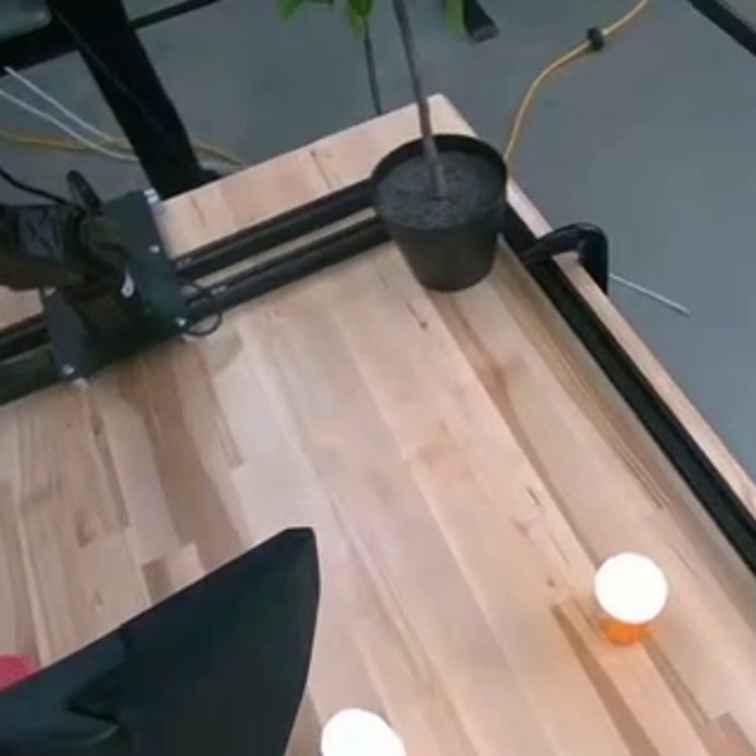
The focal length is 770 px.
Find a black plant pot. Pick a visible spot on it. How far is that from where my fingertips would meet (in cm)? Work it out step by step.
Where the fingertips would meet: at (554, 556), depth: about 10.9 cm
Black plant pot: at (442, 227), depth: about 63.5 cm
Ahead = object depth - fingertip depth = 63.5 - 10.9 = 52.6 cm
Right of the fingertips: about -4.1 cm
Down from the fingertips: about -18.1 cm
Distance = sqrt(ahead^2 + right^2 + down^2) = sqrt(52.6^2 + (-4.1)^2 + (-18.1)^2) = 55.8 cm
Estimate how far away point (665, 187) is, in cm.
198.3
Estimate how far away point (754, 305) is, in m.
1.751
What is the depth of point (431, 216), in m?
0.647
